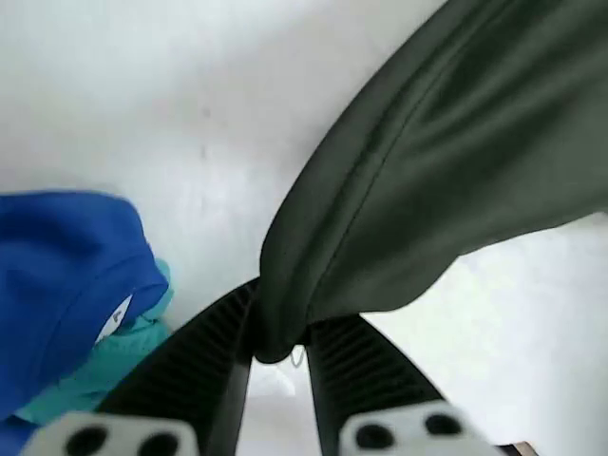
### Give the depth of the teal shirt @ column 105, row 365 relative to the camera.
roughly 8.2 inches

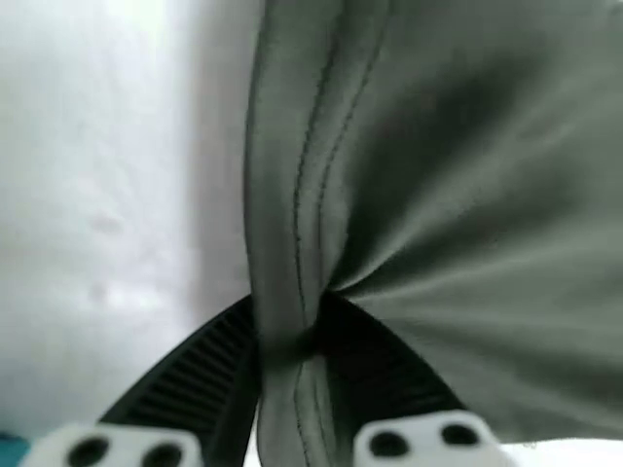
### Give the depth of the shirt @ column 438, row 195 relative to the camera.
roughly 4.9 inches

